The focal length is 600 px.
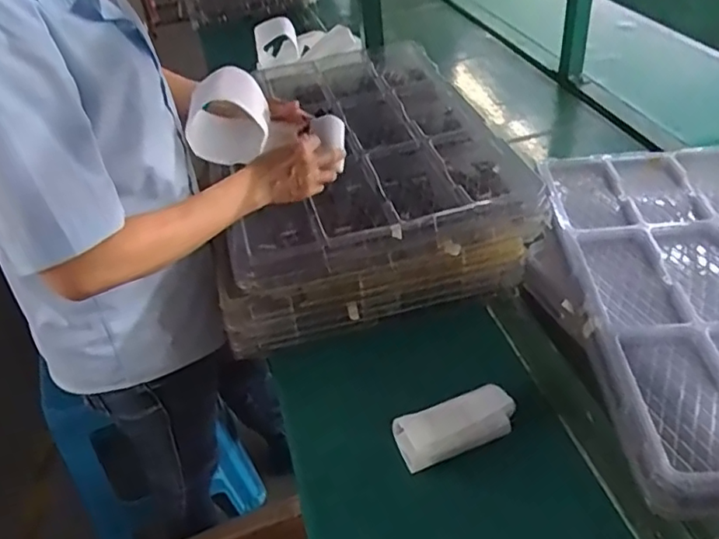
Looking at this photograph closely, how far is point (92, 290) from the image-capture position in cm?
59.0

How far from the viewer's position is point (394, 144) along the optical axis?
2.953 ft

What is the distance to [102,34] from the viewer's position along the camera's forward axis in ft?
1.988

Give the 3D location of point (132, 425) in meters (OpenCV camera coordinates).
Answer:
(-0.327, 0.225, 0.861)

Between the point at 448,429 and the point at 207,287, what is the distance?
1.202 feet

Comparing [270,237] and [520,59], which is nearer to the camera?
[270,237]

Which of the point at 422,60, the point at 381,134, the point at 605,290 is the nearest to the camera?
the point at 605,290

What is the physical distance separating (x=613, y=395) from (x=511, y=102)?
0.964 metres

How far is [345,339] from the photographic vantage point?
802mm

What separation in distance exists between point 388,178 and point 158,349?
38.7 centimetres

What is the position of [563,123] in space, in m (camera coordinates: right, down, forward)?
(0.449, -0.321, 1.318)

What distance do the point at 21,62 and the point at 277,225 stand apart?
33.8 cm

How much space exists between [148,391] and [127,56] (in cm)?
43.0

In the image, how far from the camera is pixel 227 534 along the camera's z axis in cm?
105.9

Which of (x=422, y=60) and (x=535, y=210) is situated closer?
(x=535, y=210)

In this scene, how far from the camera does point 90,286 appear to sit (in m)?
0.584

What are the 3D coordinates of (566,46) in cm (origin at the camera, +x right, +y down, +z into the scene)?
(44.5, -47.9, 128.6)

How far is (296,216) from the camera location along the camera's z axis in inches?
30.41

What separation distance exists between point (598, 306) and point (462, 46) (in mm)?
1296

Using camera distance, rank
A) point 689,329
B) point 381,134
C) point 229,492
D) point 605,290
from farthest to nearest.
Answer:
1. point 229,492
2. point 381,134
3. point 605,290
4. point 689,329

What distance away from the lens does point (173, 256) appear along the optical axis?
0.654 metres

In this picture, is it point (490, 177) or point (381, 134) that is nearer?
point (490, 177)

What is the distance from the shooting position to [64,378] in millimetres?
794
